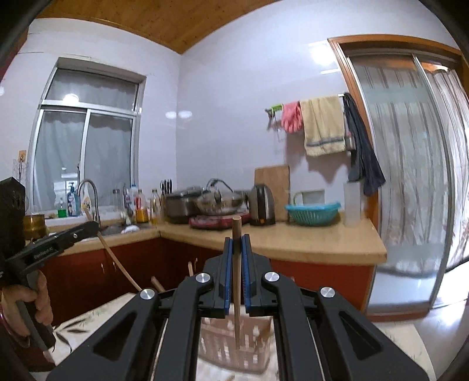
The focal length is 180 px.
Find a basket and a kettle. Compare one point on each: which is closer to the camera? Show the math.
Basket: at (315, 214), depth ≈ 79.2 cm
Kettle: at (261, 199), depth ≈ 93.4 cm
Depths: 79.2 < 93.4
Closer: basket
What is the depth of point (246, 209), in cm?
110.9
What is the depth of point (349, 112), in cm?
78.9
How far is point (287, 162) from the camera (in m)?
1.132
